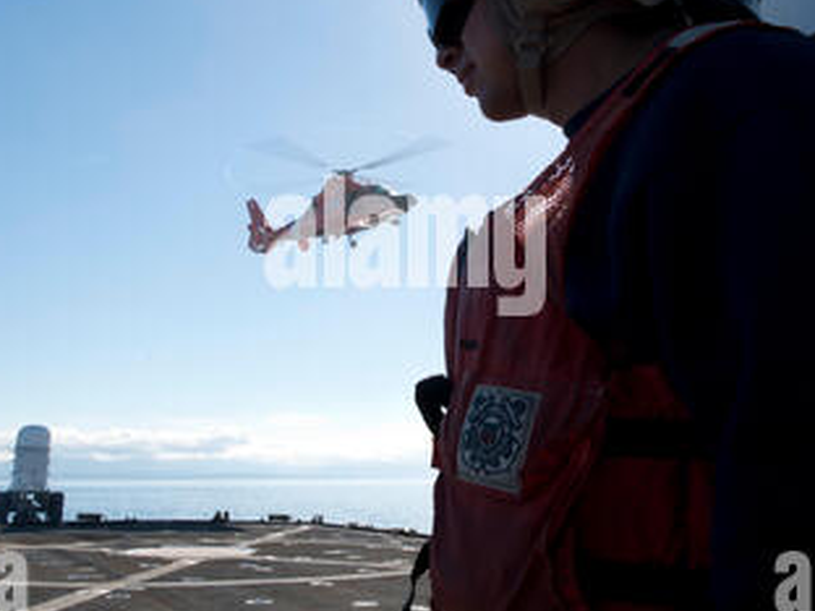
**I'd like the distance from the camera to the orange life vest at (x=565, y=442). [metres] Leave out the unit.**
0.649

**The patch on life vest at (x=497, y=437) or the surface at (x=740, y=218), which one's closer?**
surface at (x=740, y=218)

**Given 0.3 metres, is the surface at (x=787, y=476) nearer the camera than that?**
no

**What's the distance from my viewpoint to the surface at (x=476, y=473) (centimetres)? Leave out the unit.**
71.4

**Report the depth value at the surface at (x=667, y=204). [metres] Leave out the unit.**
0.564

